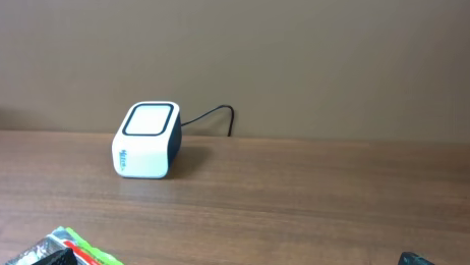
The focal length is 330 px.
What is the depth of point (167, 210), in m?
0.438
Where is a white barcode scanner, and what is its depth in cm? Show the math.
Location: (148, 140)
Edges: (114, 139), (181, 139)
Span in pixels = 181 − 114 = 67 px
Physical span ≈ 10.5 cm
Distance from the camera = focal length × physical span ÷ span in pixels = 330 × 10.5 ÷ 67 = 51.7 cm
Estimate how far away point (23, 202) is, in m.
0.468
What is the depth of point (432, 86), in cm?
54.5
